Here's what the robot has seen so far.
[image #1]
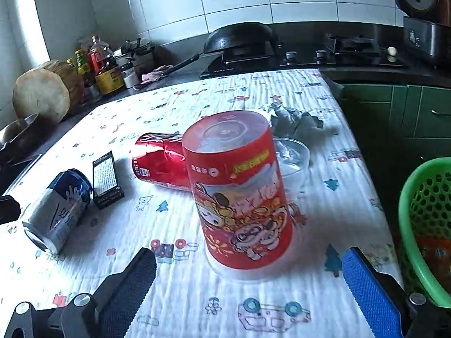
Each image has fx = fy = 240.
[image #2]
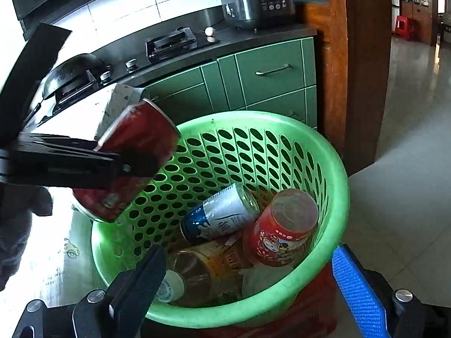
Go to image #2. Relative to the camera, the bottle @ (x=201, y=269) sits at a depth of 24 centimeters.
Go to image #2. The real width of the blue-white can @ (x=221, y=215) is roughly 6 centimeters.
